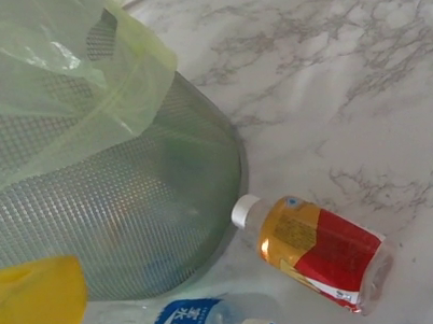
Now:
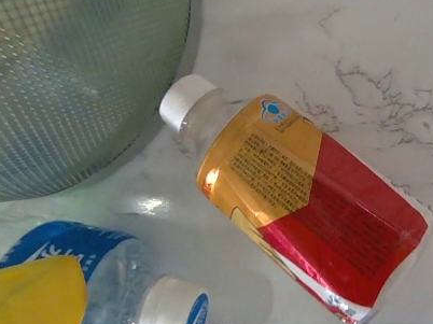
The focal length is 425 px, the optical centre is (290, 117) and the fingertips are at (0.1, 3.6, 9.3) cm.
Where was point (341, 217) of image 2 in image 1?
[334, 246]
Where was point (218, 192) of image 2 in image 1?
[270, 253]
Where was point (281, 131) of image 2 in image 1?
[297, 211]
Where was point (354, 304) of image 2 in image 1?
[349, 291]
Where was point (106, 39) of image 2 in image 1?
[195, 184]
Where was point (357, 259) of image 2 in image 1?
[346, 267]
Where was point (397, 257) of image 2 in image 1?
[366, 260]
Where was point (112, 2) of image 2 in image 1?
[196, 164]
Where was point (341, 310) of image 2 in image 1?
[346, 301]
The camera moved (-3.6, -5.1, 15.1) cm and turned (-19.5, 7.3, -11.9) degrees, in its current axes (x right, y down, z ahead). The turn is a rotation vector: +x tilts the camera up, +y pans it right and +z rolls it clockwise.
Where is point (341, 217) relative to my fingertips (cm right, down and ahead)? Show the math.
Match in image 1: (334, 246)
Lens distortion: small
Without the rotation = (334, 246) rotated by (19.5, -7.3, 11.9) degrees = (267, 99)
Parallax in y = 99 - 217 = -118 px
Pixels from centre = 99 - 117 = -18 px
Depth = (focal length · move down - pixels from centre · move ahead) / parallax = (425 · (-5.1) - (-18) · 15.1) / (-118) = (-2167.5 - (-271.8)) / (-118) = -1895.7 / (-118) = 16.1 cm
Right of the camera = (x - centre x) · depth / focal length = (341 - 290) · 16.1 / 425 = 1.9 cm
Down from the camera = (y - centre y) · depth / focal length = (217 - 117) · 16.1 / 425 = 3.8 cm
Offset = (right, down, depth) - fingertips = (1.9, 3.8, 16.1) - (0.1, 3.6, 9.3) = (1.8, 0.2, 6.8) cm
Between the fingers? no
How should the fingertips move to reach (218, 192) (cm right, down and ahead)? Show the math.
Match in image 1: (270, 253)
Lens distortion: small
Without the rotation = (270, 253) rotated by (19.5, -7.3, 11.9) degrees = (205, 93)
Parallax in y = 93 - 192 = -99 px
Pixels from centre = 93 - 117 = -24 px
Depth = (focal length · move down - pixels from centre · move ahead) / parallax = (425 · (-5.1) - (-24) · 15.1) / (-99) = (-2167.5 - (-362.4)) / (-99) = -1805.1 / (-99) = 18.2 cm
Right of the camera = (x - centre x) · depth / focal length = (218 - 290) · 18.2 / 425 = -3.1 cm
Down from the camera = (y - centre y) · depth / focal length = (192 - 117) · 18.2 / 425 = 3.2 cm
Offset = (right, down, depth) - fingertips = (-3.1, 3.2, 18.2) - (0.1, 3.6, 9.3) = (-3.2, -0.4, 8.9) cm
Between the fingers? no
